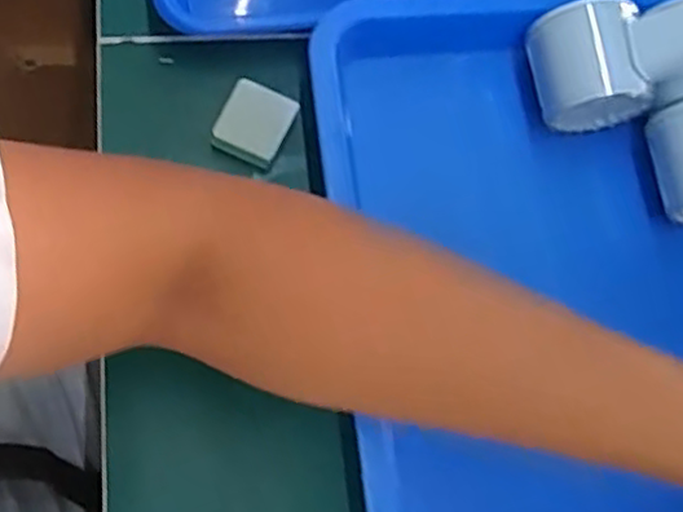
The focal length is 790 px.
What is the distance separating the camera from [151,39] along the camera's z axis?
0.46 m

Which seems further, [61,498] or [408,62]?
[61,498]

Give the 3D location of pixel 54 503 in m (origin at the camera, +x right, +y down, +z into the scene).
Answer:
(-0.199, 0.173, 0.526)

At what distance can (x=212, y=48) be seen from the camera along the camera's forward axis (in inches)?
18.27

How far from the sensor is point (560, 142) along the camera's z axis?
494 millimetres

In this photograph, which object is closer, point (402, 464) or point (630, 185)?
point (402, 464)

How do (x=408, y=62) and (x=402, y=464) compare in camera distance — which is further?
(x=408, y=62)

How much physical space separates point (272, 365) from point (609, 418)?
0.398 ft

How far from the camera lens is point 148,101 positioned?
0.45m

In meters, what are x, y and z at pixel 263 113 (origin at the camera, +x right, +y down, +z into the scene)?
(-0.045, -0.081, 0.445)

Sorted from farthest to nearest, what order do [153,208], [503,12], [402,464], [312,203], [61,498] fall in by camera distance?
[61,498] → [503,12] → [402,464] → [312,203] → [153,208]

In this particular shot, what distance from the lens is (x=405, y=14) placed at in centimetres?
46.2

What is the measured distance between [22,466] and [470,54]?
0.38 meters

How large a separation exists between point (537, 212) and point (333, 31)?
16.7 cm

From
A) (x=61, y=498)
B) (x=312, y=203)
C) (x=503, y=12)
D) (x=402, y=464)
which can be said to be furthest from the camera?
(x=61, y=498)

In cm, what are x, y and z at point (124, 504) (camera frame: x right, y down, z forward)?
(-11.1, 12.8, 39.2)

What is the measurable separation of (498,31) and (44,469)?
395mm

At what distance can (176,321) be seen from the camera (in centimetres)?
29.1

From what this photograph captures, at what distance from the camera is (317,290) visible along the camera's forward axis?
0.30 metres

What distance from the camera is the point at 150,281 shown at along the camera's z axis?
0.908ft

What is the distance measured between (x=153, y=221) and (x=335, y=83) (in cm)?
21.8

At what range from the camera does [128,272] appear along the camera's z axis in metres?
0.27

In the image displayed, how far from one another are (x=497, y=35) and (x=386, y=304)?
0.807ft
